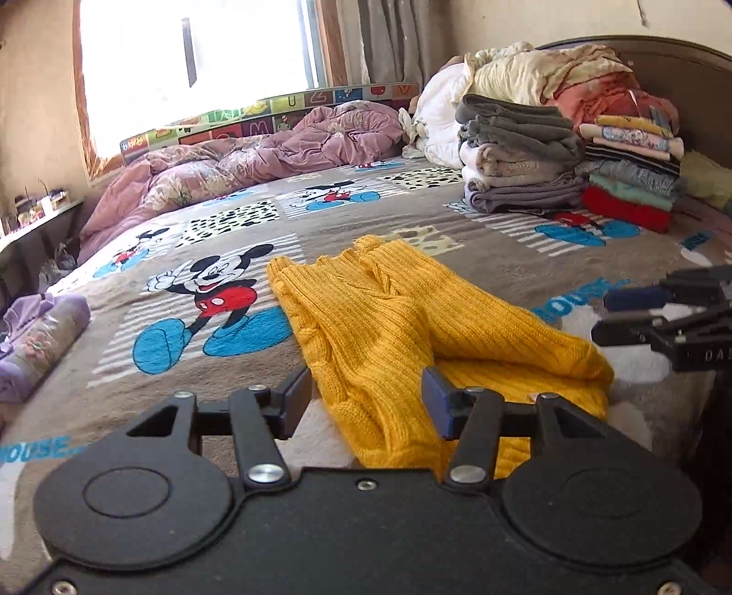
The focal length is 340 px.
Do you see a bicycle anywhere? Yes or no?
no

How far off is the point at (235, 47) from whoever took this picture?
143.7 centimeters

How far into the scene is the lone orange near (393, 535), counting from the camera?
I can't find the lone orange in this picture.

How far into the scene is the cartoon-print bed blanket near (183, 365), counting from the camera?
30.2 centimeters

is there a mustard-yellow ribbed knit sweater here
Yes or no?
yes

